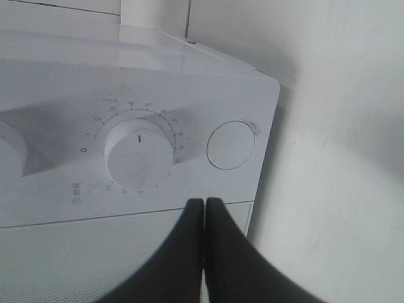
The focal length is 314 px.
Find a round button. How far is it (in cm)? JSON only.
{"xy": [231, 144], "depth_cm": 20.9}
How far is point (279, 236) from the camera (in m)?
0.23
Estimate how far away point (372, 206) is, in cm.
16.3
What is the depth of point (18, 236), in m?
0.18
